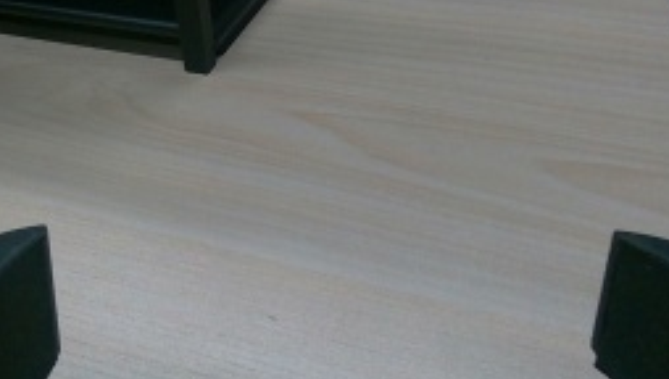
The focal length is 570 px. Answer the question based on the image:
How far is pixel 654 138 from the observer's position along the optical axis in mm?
305

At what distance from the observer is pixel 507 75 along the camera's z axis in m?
0.345

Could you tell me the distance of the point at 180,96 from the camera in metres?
0.319

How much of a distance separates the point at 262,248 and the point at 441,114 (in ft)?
0.433

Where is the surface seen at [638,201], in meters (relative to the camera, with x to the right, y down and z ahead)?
(0.135, 0.006, 0.271)

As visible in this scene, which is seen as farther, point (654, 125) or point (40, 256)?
point (654, 125)

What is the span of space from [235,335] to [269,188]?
0.081 m

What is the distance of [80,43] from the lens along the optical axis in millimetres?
355

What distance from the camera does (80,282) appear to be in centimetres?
22.0

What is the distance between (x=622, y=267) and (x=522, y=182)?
0.626 ft

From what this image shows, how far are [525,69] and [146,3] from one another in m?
0.230

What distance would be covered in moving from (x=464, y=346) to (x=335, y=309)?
48mm

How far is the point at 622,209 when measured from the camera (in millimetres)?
267

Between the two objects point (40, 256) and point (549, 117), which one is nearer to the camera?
point (40, 256)

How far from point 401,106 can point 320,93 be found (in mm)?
46

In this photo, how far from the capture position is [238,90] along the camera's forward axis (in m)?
0.325

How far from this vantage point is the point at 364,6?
40.4 cm

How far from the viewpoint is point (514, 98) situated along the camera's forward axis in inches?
12.90

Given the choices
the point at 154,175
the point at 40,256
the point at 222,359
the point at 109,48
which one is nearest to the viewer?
the point at 40,256

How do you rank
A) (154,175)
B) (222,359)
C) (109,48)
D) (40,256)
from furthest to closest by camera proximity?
(109,48) > (154,175) > (222,359) > (40,256)

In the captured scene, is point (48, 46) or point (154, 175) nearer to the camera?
point (154, 175)

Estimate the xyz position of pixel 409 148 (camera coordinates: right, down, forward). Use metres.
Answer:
(0.036, -0.020, 0.293)

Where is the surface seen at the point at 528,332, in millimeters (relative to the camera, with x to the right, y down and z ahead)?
(70, 53, 216)
